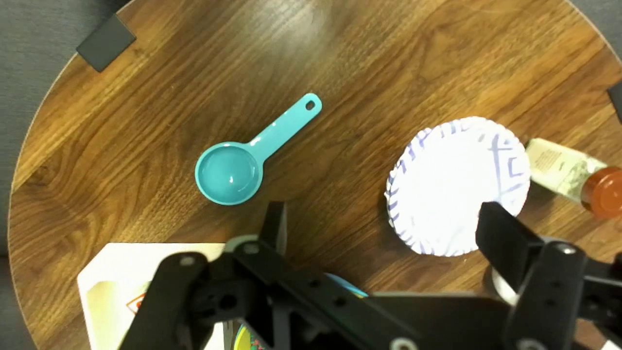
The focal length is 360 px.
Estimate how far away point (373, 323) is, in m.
0.075
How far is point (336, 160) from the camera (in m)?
0.383
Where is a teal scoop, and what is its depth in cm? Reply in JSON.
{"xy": [230, 164], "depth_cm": 35.8}
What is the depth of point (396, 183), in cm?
35.0
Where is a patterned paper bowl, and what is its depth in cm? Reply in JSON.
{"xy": [460, 168], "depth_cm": 36.3}
